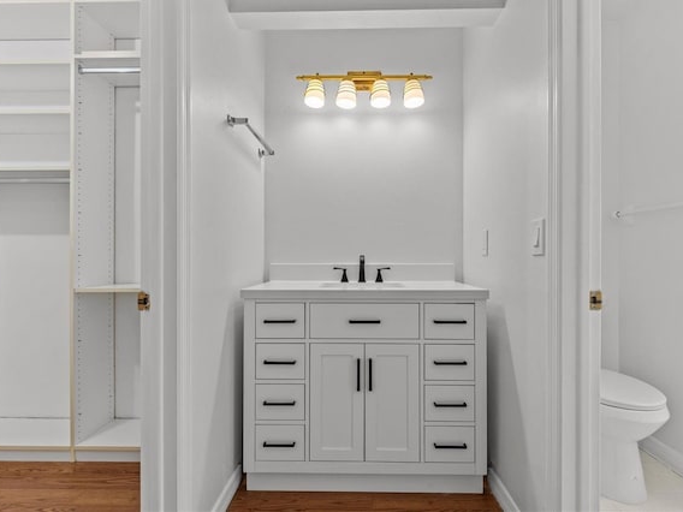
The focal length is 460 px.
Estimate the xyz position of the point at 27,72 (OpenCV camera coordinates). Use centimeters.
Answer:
(-154, -90, 227)

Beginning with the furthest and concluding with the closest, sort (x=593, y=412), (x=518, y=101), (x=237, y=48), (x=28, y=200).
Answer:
(x=28, y=200) > (x=237, y=48) > (x=518, y=101) > (x=593, y=412)

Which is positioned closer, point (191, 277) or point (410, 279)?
point (191, 277)

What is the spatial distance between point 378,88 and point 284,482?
6.54 ft

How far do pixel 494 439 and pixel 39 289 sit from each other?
8.00 ft

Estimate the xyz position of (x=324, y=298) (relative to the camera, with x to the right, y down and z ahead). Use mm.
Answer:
(-74, 183, 1976)

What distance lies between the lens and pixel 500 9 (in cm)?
188

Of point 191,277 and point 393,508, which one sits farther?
point 393,508

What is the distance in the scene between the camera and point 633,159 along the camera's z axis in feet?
8.16

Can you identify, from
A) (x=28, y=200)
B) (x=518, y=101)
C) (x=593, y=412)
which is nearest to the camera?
(x=593, y=412)

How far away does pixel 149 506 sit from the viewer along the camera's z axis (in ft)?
4.54

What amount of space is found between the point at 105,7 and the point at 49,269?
1.36 meters

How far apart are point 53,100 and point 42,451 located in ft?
5.86

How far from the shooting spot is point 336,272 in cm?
265

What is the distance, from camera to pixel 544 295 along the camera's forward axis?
1.43 meters

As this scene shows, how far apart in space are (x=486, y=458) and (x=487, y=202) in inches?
44.1

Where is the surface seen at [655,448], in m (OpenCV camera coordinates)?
(1.58, 0.97, 2.29)

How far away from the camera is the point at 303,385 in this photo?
1.96 m

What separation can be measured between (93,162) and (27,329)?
993 millimetres

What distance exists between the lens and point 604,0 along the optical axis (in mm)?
2472

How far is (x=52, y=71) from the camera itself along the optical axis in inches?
89.7

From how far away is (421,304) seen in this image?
1.96 m

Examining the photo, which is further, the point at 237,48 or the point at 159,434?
the point at 237,48
